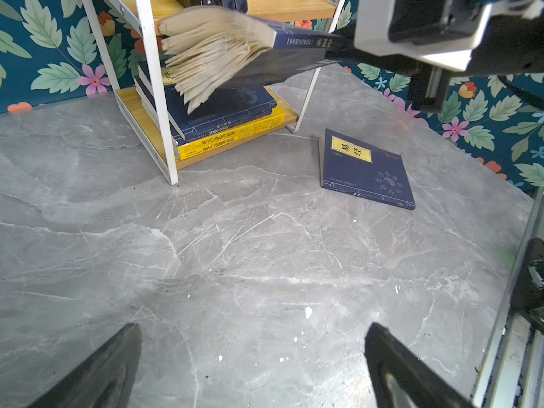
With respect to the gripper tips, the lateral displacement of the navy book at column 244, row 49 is 0.4 cm left.
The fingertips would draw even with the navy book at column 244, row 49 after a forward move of 13.1 cm.
